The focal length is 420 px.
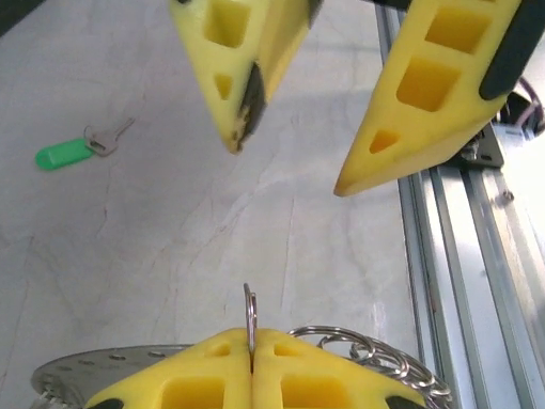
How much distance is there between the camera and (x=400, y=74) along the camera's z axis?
0.089 m

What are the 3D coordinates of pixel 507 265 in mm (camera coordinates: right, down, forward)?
(183, 48, 337)

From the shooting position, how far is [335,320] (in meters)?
0.290

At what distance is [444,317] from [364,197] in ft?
0.370

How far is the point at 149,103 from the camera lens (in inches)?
15.70

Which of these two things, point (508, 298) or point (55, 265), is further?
point (508, 298)

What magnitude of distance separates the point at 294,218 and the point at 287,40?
22.7cm

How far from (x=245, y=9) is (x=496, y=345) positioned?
0.292 meters

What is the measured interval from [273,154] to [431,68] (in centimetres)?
29.1

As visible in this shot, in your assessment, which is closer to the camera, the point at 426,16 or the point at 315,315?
the point at 426,16

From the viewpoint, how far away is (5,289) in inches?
10.65

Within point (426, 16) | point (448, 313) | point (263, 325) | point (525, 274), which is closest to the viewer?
point (426, 16)

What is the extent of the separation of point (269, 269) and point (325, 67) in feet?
0.875

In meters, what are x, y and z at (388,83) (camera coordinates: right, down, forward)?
(0.025, -0.026, 0.090)

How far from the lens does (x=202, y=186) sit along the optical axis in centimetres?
34.6

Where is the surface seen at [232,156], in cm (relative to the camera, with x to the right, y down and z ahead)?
(-3.6, -4.3, 37.1)

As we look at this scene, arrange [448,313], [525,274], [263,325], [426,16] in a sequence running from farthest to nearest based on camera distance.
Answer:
[525,274] > [448,313] > [263,325] > [426,16]

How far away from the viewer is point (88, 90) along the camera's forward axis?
0.400 m

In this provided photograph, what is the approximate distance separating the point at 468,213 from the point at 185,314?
0.824 ft

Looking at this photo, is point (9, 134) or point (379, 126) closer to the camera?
point (379, 126)

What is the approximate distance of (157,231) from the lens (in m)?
0.314

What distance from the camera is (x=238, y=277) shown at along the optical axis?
300 millimetres

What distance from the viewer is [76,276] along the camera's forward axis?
0.929 ft
